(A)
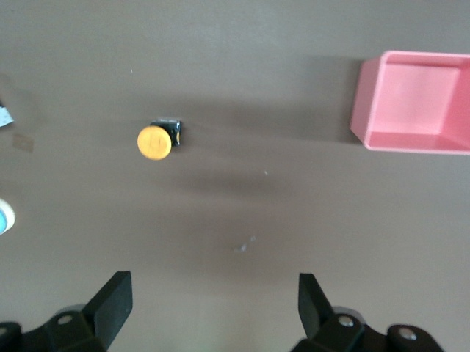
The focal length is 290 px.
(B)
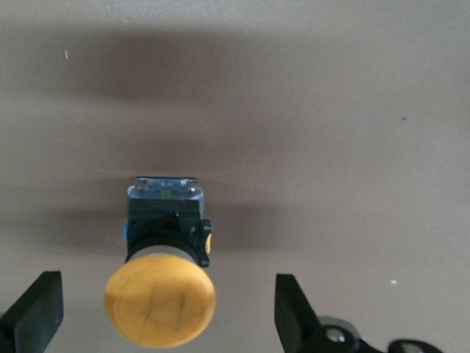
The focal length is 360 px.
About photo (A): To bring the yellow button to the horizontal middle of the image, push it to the right.
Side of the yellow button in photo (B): left.
